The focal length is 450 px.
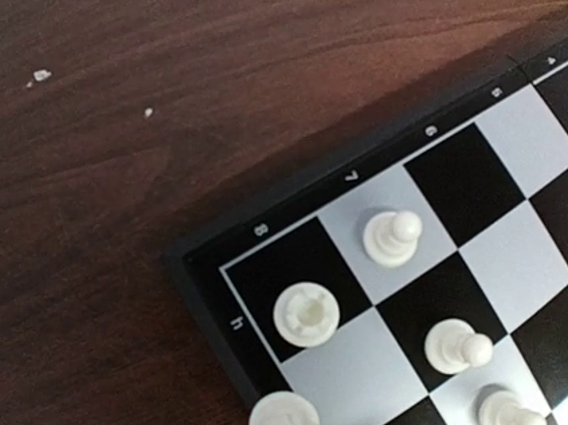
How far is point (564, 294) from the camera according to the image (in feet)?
0.416

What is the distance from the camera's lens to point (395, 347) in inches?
4.88

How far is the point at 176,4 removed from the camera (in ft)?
0.565

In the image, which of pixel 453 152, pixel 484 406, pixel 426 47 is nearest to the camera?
pixel 484 406

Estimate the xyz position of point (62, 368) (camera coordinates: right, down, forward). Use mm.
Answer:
(-78, 54, 138)

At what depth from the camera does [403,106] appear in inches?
6.28

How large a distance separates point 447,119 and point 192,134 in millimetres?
89

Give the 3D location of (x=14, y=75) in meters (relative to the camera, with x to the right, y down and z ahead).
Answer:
(-0.117, -0.060, 0.166)

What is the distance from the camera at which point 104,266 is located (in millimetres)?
147

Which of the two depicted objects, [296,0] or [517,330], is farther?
[296,0]

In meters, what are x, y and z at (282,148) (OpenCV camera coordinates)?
(0.000, -0.022, 0.156)

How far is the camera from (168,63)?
0.542 ft

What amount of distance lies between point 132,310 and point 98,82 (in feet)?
0.294

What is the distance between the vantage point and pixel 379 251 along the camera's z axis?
12.6 cm

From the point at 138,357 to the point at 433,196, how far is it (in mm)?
109

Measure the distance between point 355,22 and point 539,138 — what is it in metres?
0.084

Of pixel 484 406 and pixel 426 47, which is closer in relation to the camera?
pixel 484 406

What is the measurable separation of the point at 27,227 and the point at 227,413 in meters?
0.099

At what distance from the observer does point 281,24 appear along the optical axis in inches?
6.65

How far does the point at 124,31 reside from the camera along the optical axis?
170 millimetres

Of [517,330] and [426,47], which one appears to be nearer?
[517,330]

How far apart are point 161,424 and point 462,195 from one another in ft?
0.403

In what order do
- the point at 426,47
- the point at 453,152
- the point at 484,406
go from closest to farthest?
the point at 484,406
the point at 453,152
the point at 426,47
